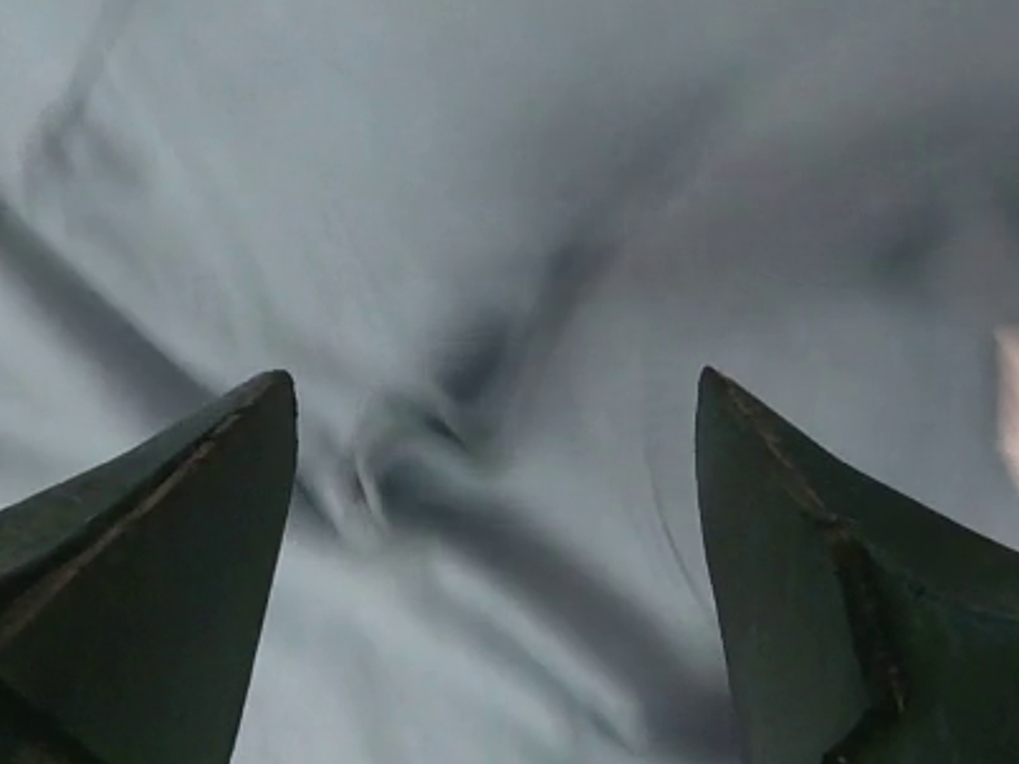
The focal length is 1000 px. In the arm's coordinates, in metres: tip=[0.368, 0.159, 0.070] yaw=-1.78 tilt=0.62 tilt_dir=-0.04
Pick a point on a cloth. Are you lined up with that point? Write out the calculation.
Cloth: at (532, 54)
Where the gripper would land, going straight down: (535, 296)
Offset right in the image ≈ -0.001 m
Offset up in the image ≈ 0.048 m
Image right, in the arm's axes = (cos(yaw), sin(yaw)) = (cos(-1.78), sin(-1.78)) = (-0.208, -0.978)
Image up, in the arm's axes = (-sin(yaw), cos(yaw)) = (0.978, -0.208)
Move = offset right * image right + offset up * image up = -0.001 * (-0.208, -0.978) + 0.048 * (0.978, -0.208) = (0.047, -0.009) m
Target = tip + move = (0.368, 0.159) + (0.047, -0.009) = (0.415, 0.150) m
Distance to move = sqrt(0.047^2 + (-0.009)^2) = 0.048 m
Lined up (within 0.02 m)? 0.048 >= 0.02, so no
